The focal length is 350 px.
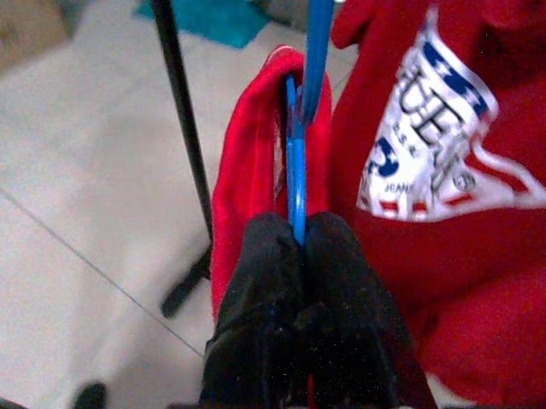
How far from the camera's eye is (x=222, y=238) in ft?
0.447

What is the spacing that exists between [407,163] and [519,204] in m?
0.111

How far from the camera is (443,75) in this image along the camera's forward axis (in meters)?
0.294

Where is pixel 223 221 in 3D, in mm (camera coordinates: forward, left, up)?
(136, 19, -9)

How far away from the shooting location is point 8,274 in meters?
0.805

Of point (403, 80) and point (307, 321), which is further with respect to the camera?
point (403, 80)

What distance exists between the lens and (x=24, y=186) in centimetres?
93.3

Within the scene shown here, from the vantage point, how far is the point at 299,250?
0.276ft

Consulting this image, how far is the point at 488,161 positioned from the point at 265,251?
0.272 metres

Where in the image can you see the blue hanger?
(299, 162)

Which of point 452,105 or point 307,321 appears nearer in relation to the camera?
point 307,321

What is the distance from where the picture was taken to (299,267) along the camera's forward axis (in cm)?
7.5

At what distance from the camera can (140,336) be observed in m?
0.745

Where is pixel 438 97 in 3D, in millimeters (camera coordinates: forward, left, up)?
(304, -148, 92)

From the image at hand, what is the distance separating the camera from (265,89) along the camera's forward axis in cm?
13.3

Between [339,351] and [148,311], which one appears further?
[148,311]

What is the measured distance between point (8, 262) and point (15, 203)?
0.558 ft

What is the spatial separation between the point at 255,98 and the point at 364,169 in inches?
11.95
